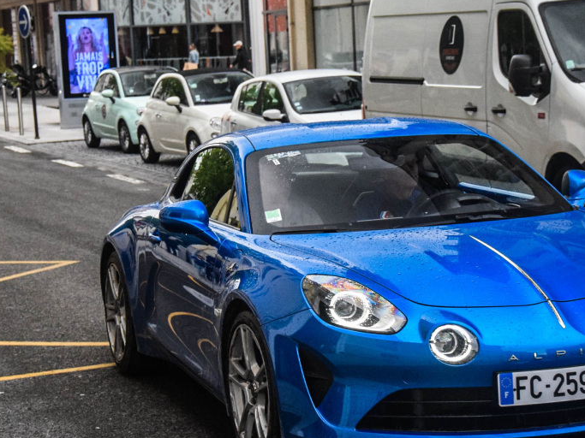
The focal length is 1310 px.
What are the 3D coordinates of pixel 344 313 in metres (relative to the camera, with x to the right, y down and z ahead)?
(0.18, 0.33, 4.60)

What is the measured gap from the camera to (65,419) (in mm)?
6052

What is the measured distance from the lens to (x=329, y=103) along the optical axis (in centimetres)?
1630

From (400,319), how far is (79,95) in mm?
27321

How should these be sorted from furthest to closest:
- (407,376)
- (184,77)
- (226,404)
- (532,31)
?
(184,77) > (532,31) > (226,404) > (407,376)

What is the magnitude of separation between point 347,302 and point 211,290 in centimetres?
96

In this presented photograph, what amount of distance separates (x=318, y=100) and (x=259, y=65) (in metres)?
25.5

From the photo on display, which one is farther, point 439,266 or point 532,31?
point 532,31

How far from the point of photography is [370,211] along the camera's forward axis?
557 cm

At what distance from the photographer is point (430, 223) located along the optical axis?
541 centimetres

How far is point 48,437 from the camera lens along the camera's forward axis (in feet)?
18.8

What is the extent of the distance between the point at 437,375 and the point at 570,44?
7241 millimetres

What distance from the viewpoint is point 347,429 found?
178 inches

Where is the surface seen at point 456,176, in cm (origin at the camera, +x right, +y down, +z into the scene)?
(74, -19, 589)

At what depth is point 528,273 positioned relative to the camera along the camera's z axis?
4743mm

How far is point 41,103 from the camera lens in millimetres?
44828

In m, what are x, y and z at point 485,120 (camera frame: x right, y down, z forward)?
(1.77, -0.91, 11.94)

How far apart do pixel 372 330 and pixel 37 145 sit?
74.7 feet

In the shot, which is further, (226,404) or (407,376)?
(226,404)

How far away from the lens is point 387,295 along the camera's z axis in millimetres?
4614

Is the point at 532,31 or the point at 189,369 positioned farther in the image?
the point at 532,31

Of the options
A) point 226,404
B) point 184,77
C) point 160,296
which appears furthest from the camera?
point 184,77

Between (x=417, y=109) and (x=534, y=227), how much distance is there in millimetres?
7792
